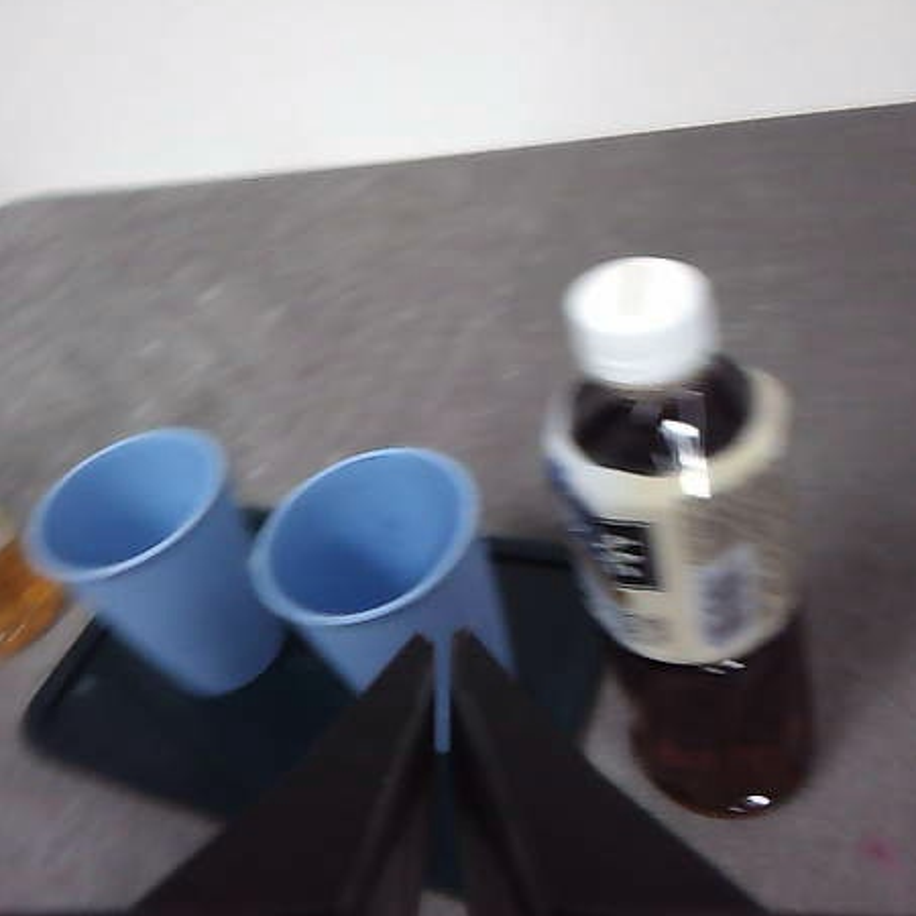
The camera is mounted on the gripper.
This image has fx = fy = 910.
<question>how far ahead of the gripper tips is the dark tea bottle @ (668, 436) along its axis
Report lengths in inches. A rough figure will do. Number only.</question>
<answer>4</answer>
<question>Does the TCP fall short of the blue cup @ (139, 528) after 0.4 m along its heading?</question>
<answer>No</answer>
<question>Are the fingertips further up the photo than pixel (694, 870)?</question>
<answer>Yes</answer>
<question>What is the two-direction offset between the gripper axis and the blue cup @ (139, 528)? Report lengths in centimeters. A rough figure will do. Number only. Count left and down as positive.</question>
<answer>(14, 12)</answer>
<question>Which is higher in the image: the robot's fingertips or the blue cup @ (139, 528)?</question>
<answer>The blue cup @ (139, 528)</answer>
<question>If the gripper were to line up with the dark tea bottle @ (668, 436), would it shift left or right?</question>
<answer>right</answer>
